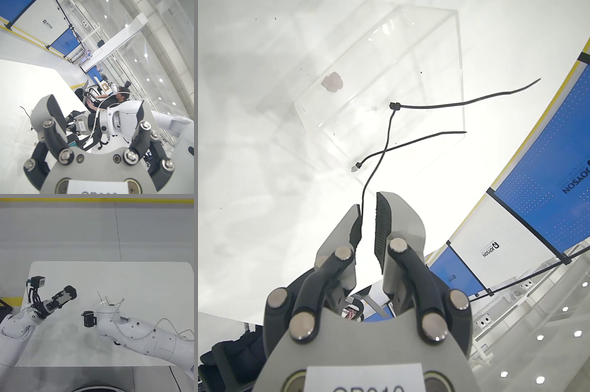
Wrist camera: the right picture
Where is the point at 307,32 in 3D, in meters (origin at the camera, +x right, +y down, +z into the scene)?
(-0.046, -0.087, 0.087)

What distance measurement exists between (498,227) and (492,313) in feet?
11.501

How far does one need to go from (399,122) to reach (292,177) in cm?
10.7

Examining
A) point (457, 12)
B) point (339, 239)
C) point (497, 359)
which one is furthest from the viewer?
point (497, 359)

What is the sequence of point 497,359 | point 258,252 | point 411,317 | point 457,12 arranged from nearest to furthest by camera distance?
point 411,317 → point 457,12 → point 258,252 → point 497,359

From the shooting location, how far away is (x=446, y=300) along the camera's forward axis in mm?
71

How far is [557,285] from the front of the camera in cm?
429.8

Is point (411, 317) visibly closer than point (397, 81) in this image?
Yes

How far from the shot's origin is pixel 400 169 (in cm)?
22.0

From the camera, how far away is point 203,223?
13.1cm

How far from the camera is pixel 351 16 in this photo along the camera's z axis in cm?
9.2

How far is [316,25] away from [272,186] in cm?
11.9

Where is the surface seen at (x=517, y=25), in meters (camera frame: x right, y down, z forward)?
(0.110, -0.150, 0.152)

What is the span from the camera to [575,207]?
167.1 centimetres

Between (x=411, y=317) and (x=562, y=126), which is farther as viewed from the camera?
(x=562, y=126)

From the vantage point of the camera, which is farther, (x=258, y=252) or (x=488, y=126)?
(x=488, y=126)

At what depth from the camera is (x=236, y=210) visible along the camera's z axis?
14.1cm

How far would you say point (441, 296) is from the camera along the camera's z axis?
73 millimetres

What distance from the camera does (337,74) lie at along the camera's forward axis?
110 millimetres

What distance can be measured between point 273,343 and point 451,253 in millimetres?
3730

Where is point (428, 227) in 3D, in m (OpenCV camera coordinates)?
(0.079, 0.076, 0.442)

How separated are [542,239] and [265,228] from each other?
2.546 metres

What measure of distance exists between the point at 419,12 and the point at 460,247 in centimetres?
342.3
